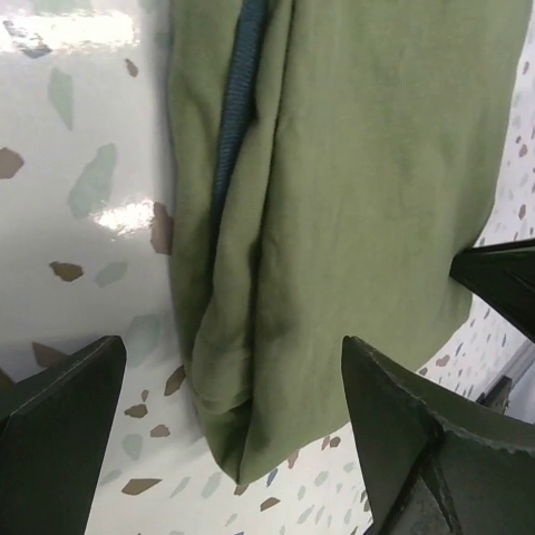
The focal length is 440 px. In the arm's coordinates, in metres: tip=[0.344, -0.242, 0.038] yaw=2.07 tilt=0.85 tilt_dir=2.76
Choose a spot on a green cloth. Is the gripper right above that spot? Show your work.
Green cloth: at (365, 177)
Where the gripper would land: (219, 336)
Gap right in the image ≈ 0.086 m
Gap up in the image ≈ 0.047 m
Image right, in the arm's axes = (cos(yaw), sin(yaw)) = (cos(2.07), sin(2.07)) = (-0.479, 0.878)
Image up, in the arm's axes = (-sin(yaw), cos(yaw)) = (-0.878, -0.479)
Move = gap right × image right + gap up × image up = 0.086 × (-0.479, 0.878) + 0.047 × (-0.878, -0.479) = (-0.082, 0.053) m
Target = tip + move = (0.344, -0.242) + (-0.082, 0.053) = (0.262, -0.189) m
Distance to move = √((-0.082)² + 0.053²) = 0.098 m
Lined up (within 0.02 m)? 0.098 ≥ 0.02, so no
